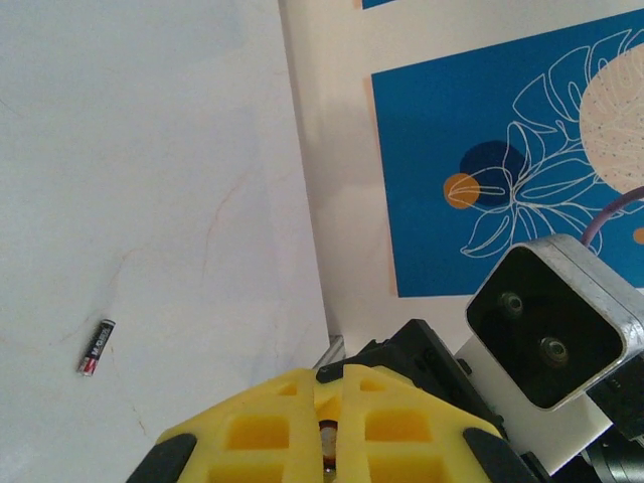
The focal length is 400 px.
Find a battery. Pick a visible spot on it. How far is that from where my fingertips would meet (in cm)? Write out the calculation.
Where the fingertips would meet: at (329, 388), depth ≈ 9.4 cm
Battery: at (106, 326), depth ≈ 30.6 cm
Ahead = object depth - fingertip depth = 30.6 - 9.4 = 21.2 cm
Right of the fingertips ≈ -17.0 cm
Down from the fingertips ≈ 3.2 cm
Total distance = √(ahead² + right² + down²) = √(21.2² + (-17.0)² + 3.2²) = 27.4 cm
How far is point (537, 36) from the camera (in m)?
0.616
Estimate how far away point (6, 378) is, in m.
0.246
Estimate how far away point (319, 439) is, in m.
0.063
